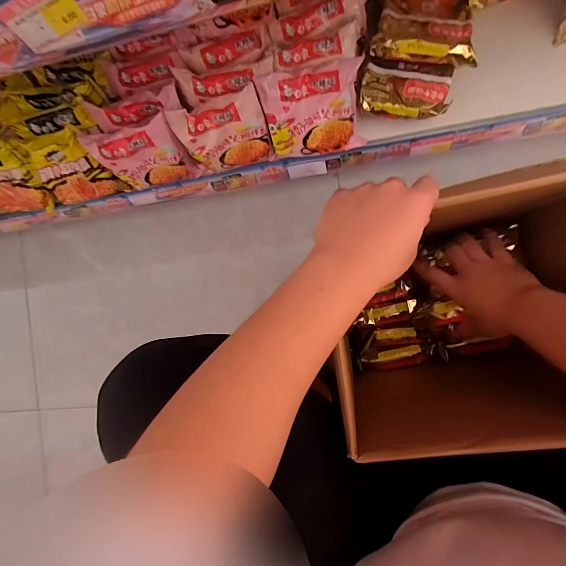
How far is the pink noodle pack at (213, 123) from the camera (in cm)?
57.5
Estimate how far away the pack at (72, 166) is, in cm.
62.9
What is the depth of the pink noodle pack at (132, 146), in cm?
59.5
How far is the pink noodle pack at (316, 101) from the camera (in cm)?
55.8
